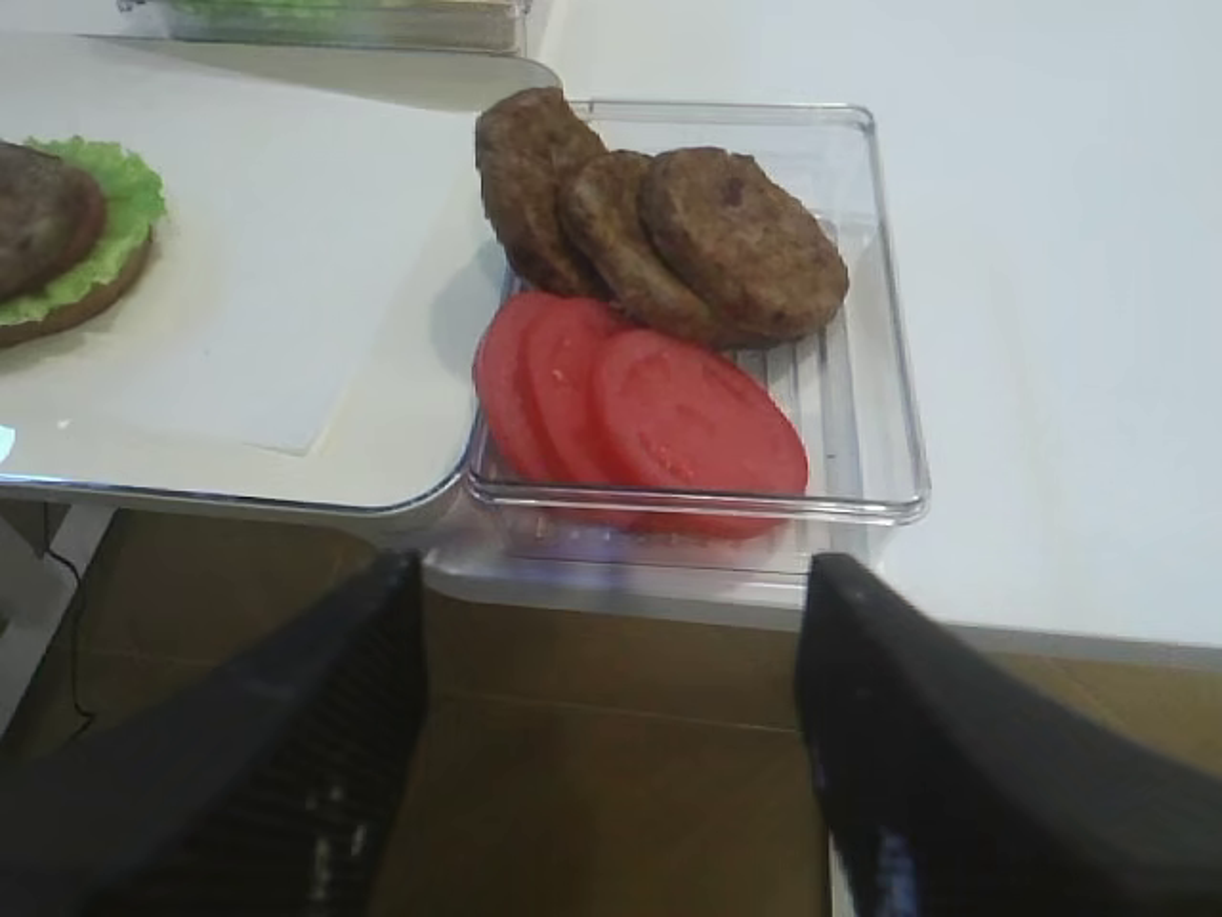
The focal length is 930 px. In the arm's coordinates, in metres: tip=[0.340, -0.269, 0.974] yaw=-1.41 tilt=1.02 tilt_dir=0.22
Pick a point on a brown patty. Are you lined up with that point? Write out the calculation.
Brown patty: at (739, 239)
Going straight down, the gripper lands at: (662, 877)
Error right in the picture ~ 0.034 m
Error up in the picture ~ 0.197 m
Picture right, in the arm's axes = (cos(yaw), sin(yaw)) = (cos(-1.41), sin(-1.41)) = (0.160, -0.987)
Picture up, in the arm's axes = (-sin(yaw), cos(yaw)) = (0.987, 0.160)
Move = error right * picture right + error up * picture up = 0.034 * (0.160, -0.987) + 0.197 * (0.987, 0.160) = (0.200, -0.002) m
New position = tip + move = (0.340, -0.269) + (0.200, -0.002) = (0.540, -0.271) m
Length of the move = sqrt(0.200**2 + (-0.002)**2) = 0.200 m
Lined up (within 0.02 m)? 0.200 >= 0.02, so no
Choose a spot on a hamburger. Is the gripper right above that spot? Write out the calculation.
Hamburger: at (83, 201)
Going straight down, the gripper lands at: (662, 877)
Error right in the picture ~ -0.215 m
Error up in the picture ~ 0.233 m
Picture right, in the arm's axes = (cos(yaw), sin(yaw)) = (cos(-1.41), sin(-1.41)) = (0.160, -0.987)
Picture up, in the arm's axes = (-sin(yaw), cos(yaw)) = (0.987, 0.160)
Move = error right * picture right + error up * picture up = -0.215 * (0.160, -0.987) + 0.233 * (0.987, 0.160) = (0.196, 0.249) m
New position = tip + move = (0.340, -0.269) + (0.196, 0.249) = (0.536, -0.020) m
Length of the move = sqrt(0.196**2 + 0.249**2) = 0.317 m
Lined up (within 0.02 m)? 0.317 >= 0.02, so no
